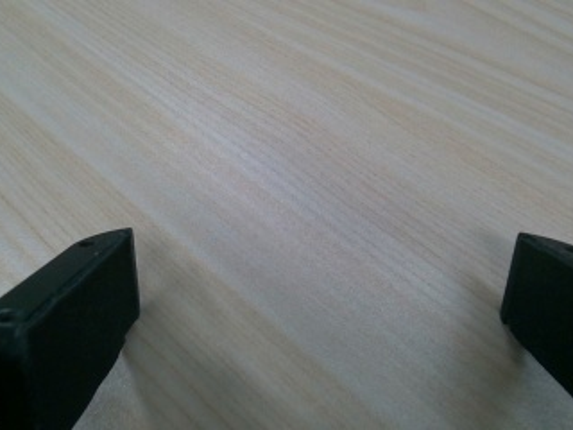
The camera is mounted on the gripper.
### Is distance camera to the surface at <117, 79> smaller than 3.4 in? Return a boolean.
False

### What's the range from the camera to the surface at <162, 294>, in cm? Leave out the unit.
10.0

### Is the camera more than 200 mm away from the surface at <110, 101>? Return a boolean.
False

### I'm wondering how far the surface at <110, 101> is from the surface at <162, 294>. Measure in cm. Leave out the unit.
7.2

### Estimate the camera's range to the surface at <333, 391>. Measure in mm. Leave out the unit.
90

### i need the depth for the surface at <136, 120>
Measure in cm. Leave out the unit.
12.6

